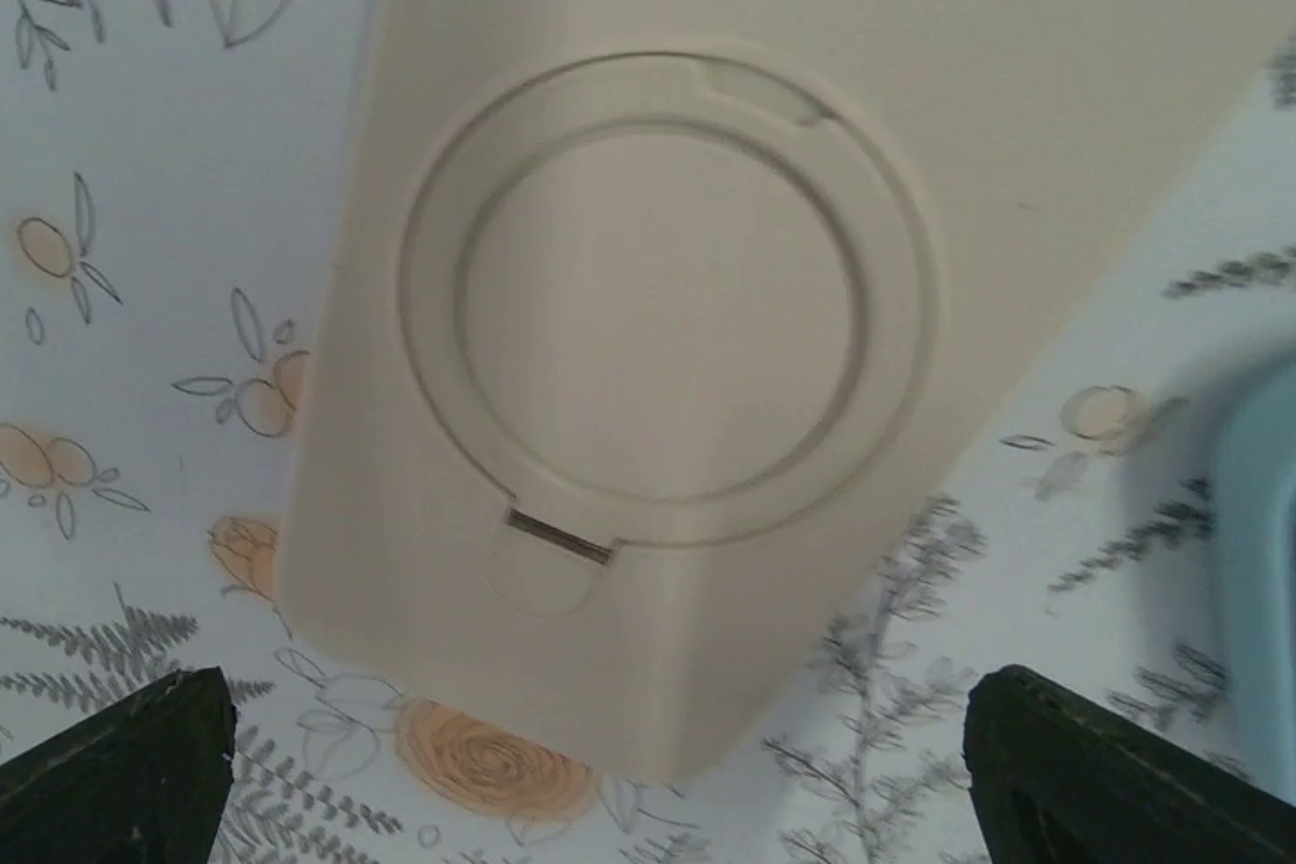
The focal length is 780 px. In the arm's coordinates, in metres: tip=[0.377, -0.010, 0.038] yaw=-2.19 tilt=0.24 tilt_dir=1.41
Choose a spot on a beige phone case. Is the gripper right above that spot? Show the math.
Beige phone case: at (735, 224)
Going straight down, the gripper lands at: (635, 566)
Error right in the image: about 0.012 m
Error up in the image: about 0.056 m
Image right, in the arm's axes = (cos(yaw), sin(yaw)) = (cos(-2.19), sin(-2.19)) = (-0.580, -0.814)
Image up, in the arm's axes = (-sin(yaw), cos(yaw)) = (0.814, -0.580)
Move = error right * image right + error up * image up = 0.012 * (-0.580, -0.814) + 0.056 * (0.814, -0.580) = (0.039, -0.042) m
Target = tip + move = (0.377, -0.010) + (0.039, -0.042) = (0.416, -0.052) m
Length of the move = sqrt(0.039^2 + (-0.042)^2) = 0.057 m
Lined up (within 0.02 m)? 0.057 >= 0.02, so no
